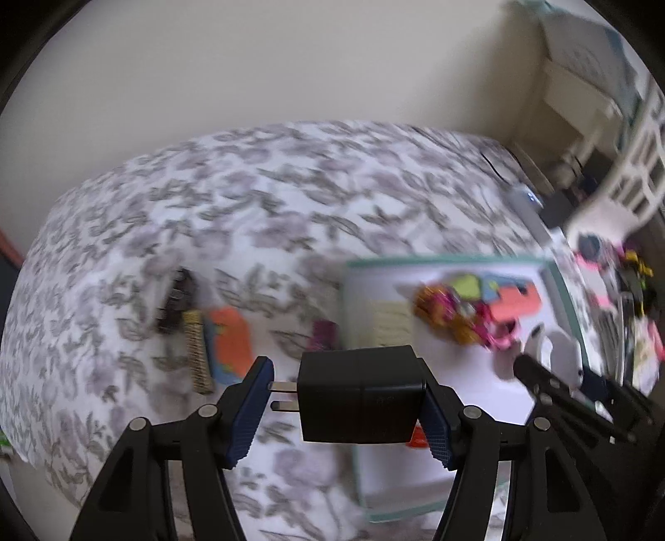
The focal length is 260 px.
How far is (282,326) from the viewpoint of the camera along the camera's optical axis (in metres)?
0.236

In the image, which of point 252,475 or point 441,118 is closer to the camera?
point 252,475

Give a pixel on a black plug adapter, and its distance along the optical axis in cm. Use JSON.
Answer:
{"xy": [361, 396], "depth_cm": 8.8}

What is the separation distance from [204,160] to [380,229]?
1.087ft

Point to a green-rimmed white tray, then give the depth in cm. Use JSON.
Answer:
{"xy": [440, 260], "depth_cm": 24.6}

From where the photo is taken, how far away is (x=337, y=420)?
8.8 cm

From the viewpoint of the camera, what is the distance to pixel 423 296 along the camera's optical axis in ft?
0.759

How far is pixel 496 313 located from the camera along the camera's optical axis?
20.6 cm

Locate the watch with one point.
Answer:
(560,357)

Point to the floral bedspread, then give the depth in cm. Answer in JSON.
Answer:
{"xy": [269, 199], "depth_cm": 30.8}

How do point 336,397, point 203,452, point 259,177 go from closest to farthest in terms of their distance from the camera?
1. point 203,452
2. point 336,397
3. point 259,177

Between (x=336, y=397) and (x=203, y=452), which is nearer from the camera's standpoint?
(x=203, y=452)

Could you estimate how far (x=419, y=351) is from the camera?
225 mm

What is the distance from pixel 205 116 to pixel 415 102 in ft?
1.408

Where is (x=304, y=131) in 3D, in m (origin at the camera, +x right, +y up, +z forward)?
(-0.059, 0.291, 0.395)

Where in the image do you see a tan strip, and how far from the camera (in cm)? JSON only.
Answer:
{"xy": [197, 353], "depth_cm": 20.0}

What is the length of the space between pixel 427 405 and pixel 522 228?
0.368 metres

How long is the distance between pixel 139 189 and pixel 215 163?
0.161 m

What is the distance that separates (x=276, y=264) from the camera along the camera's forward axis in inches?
10.49

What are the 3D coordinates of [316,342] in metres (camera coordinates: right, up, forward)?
(-0.018, -0.044, 0.220)

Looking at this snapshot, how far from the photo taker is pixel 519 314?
206mm

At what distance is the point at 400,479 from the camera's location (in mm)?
172

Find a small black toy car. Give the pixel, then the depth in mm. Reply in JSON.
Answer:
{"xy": [177, 299], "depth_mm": 216}
